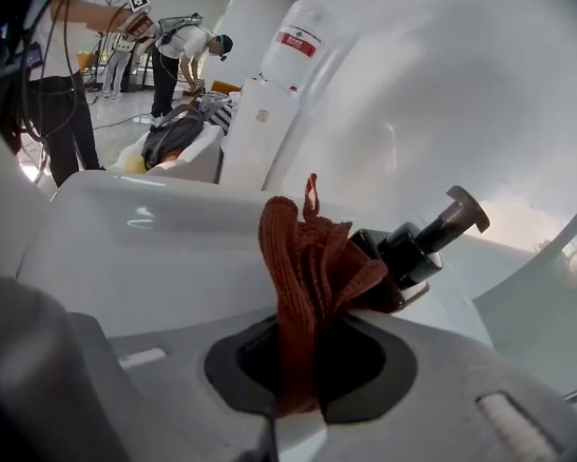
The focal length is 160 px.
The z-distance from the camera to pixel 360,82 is 0.42 metres.
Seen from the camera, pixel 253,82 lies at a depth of 0.57 metres.
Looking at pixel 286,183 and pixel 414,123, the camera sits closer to pixel 414,123.
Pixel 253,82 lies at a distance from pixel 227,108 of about 0.66 metres.
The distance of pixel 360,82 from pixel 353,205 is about 0.48 metres.
